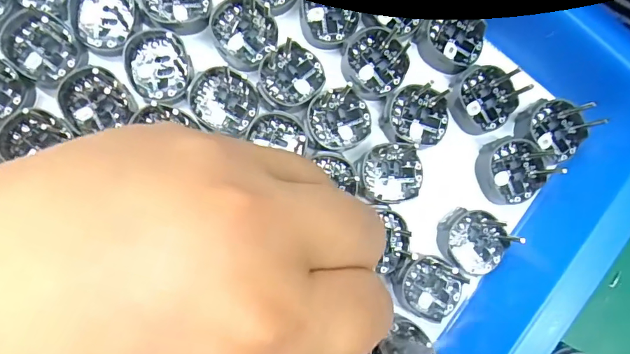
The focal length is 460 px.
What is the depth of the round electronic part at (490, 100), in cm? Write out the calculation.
Edge pixels: (450, 87), (533, 87)
True span ≈ 3.6 cm
Span in pixels = 533 − 450 = 83 px
Depth = focal length × true span / span in pixels = 460 × 3.6 / 83 = 20.0 cm
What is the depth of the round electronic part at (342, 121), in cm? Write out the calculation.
Edge pixels: (304, 120), (371, 120)
True span ≈ 2.8 cm
Span in pixels = 371 − 304 = 67 px
Depth = focal length × true span / span in pixels = 460 × 2.8 / 67 = 19.2 cm
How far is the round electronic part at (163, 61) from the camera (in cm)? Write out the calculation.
Edge pixels: (157, 29), (157, 102)
True span ≈ 3.0 cm
Span in pixels = 102 − 29 = 73 px
Depth = focal length × true span / span in pixels = 460 × 3.0 / 73 = 18.9 cm
